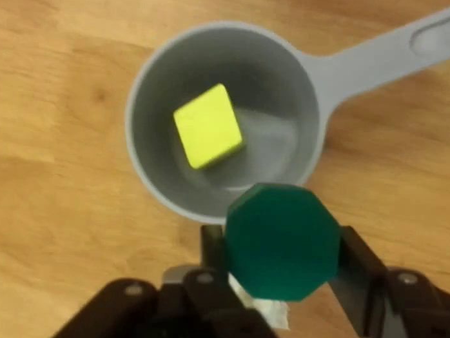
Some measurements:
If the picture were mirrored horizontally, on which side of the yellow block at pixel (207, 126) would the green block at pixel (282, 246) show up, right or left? left
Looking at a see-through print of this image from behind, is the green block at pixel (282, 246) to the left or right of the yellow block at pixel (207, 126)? left
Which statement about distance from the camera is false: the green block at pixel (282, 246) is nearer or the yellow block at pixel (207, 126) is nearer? the yellow block is nearer
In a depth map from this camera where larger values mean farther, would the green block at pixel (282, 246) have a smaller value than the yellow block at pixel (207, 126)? yes
